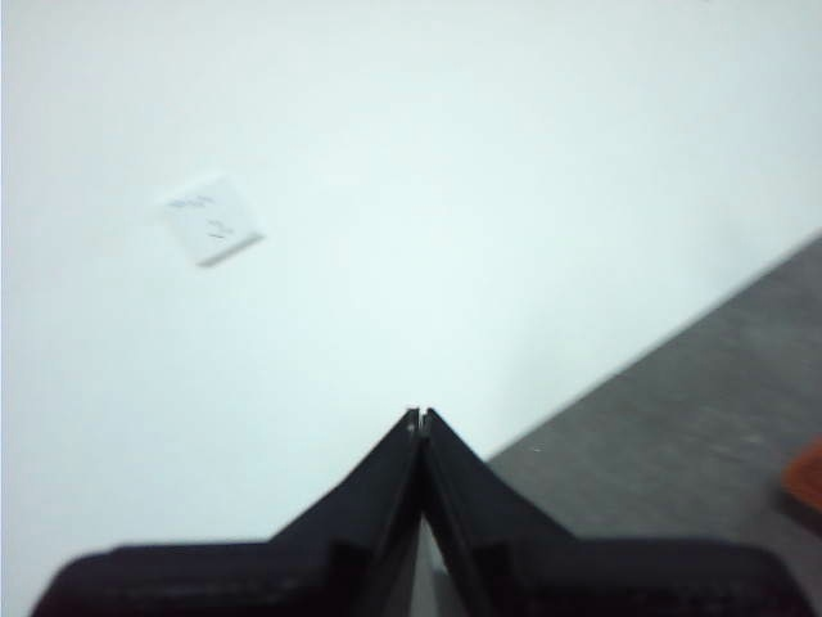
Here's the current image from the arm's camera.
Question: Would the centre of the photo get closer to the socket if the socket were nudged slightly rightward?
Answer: yes

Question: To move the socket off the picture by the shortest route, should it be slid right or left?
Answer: left

